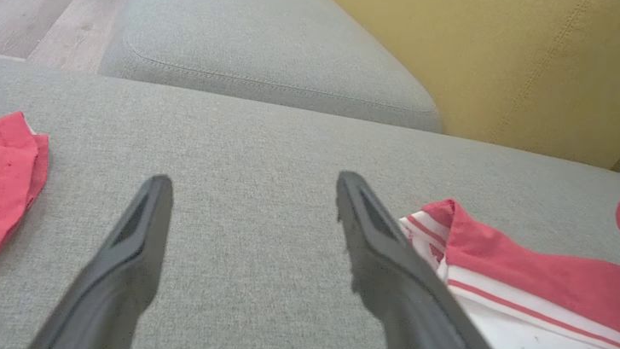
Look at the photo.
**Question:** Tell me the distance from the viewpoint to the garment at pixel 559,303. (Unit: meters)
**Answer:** 0.277

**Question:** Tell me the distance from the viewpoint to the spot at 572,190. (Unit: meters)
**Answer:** 0.502

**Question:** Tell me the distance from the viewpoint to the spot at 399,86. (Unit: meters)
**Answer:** 0.723

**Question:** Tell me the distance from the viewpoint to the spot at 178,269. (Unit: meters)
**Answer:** 0.224

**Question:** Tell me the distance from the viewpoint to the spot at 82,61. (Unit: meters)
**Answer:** 1.136

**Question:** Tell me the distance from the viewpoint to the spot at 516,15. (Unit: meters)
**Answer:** 0.680

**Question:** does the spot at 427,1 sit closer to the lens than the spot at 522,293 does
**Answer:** No.

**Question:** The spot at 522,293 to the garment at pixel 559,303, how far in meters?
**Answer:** 0.024

